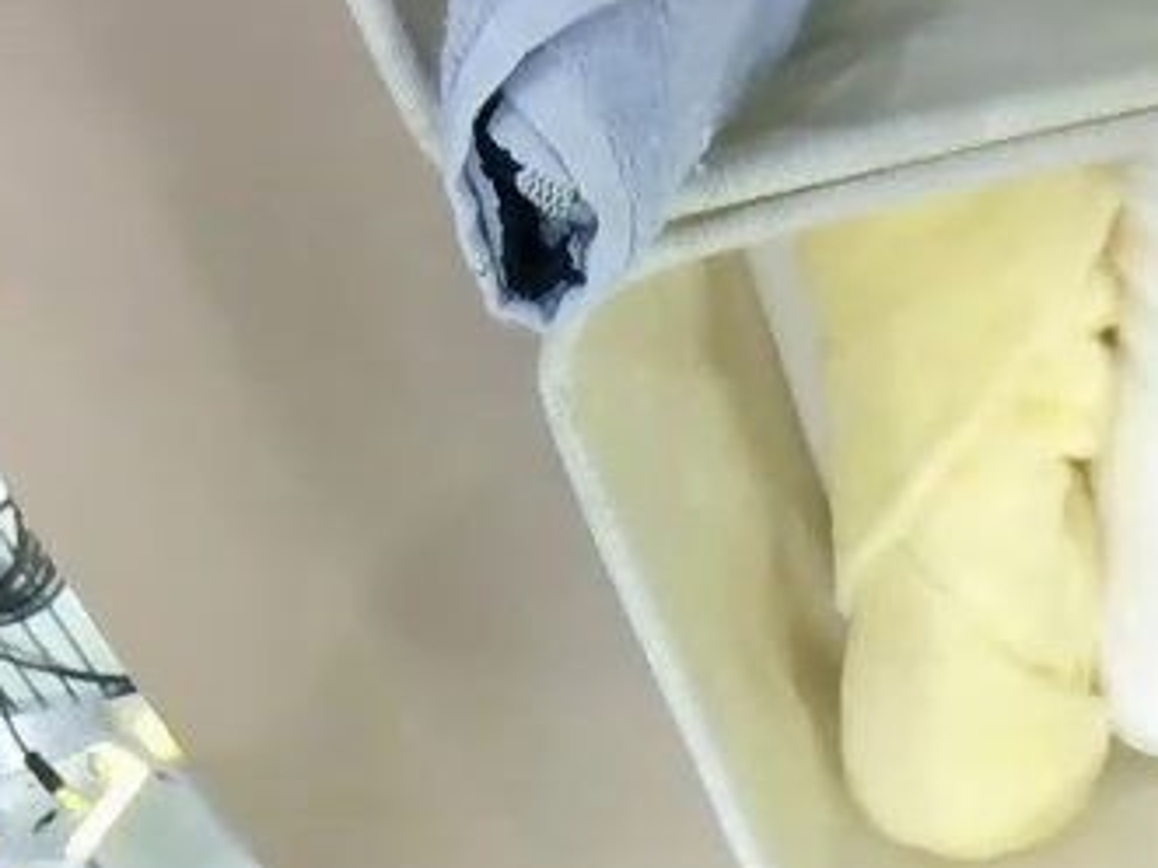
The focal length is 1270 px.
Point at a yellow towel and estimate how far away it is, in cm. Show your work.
Location: (970, 533)
Opposite edges: (829, 533), (1093, 506)
Size in pixels = sqrt((1093 - 829)**2 + (533 - 506)**2) = 265 px
Actual size ~ 7.1 cm
Distance from the camera = focal length * actual size / size in pixels = 1270 * 7.1 / 265 = 34.0 cm
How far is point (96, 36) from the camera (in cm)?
35.9
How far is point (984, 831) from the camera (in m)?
0.353
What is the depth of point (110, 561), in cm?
49.6
